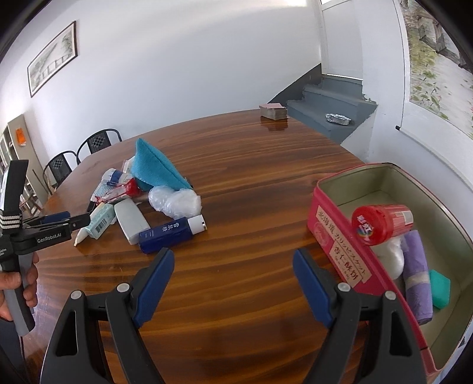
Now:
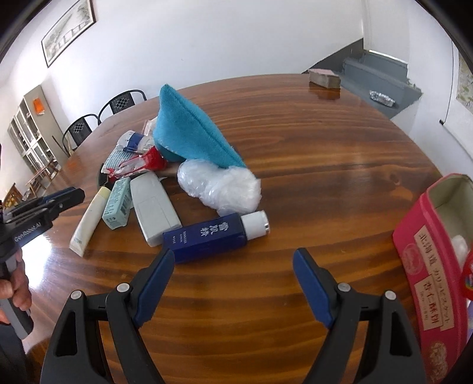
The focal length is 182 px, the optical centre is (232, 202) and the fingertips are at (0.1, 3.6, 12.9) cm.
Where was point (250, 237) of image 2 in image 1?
[194, 232]
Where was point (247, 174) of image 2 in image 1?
[191, 192]
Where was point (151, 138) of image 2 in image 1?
[129, 174]
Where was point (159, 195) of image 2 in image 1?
[135, 212]
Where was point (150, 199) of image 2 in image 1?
[129, 214]
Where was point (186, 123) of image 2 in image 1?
[152, 161]
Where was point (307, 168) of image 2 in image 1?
[241, 187]
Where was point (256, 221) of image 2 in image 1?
[197, 221]
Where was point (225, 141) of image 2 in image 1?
[177, 172]
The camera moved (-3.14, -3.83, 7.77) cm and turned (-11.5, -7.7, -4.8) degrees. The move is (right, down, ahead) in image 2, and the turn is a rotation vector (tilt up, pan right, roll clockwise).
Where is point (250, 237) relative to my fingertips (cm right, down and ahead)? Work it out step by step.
In image 1: (194, 232)
Lens distortion: small
With the camera's turn undone = (194, 232) rotated by (11.5, 7.7, 4.8) degrees = (219, 193)
Parallax in y = 193 - 237 = -44 px
Pixels from centre = 193 - 202 = -9 px
Depth = (focal length · move down - pixels from centre · move ahead) / parallax = (182 · (-3.83) - (-9) · 7.77) / (-44) = (-697.06 - (-69.93)) / (-44) = -627.13 / (-44) = 14.3 cm
Right of the camera = (x - centre x) · depth / focal length = (250 - 232) · 14.3 / 182 = 1.4 cm
Down from the camera = (y - centre y) · depth / focal length = (237 - 202) · 14.3 / 182 = 2.8 cm
Offset = (right, down, depth) - fingertips = (1.4, 2.8, 14.3) - (0.1, 3.6, 12.9) = (1.3, -0.8, 1.4) cm
Between the fingers? maybe
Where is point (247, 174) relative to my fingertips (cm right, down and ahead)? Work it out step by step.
In image 1: (191, 192)
Lens distortion: small
With the camera's turn undone = (191, 192) rotated by (11.5, 7.7, 4.8) degrees = (218, 153)
Parallax in x = 218 - 247 = -29 px
Pixels from centre = 218 - 232 = -14 px
Depth = (focal length · move right - pixels from centre · move ahead) / parallax = (182 · (-3.14) - (-14) · 7.77) / (-29) = (-571.48 - (-108.78)) / (-29) = -462.7 / (-29) = 16.0 cm
Right of the camera = (x - centre x) · depth / focal length = (247 - 232) · 16.0 / 182 = 1.3 cm
Down from the camera = (y - centre y) · depth / focal length = (174 - 202) · 16.0 / 182 = -2.5 cm
Offset = (right, down, depth) - fingertips = (1.3, -2.5, 16.0) - (0.1, 3.6, 12.9) = (1.2, -6.1, 3.1) cm
Between the fingers? no
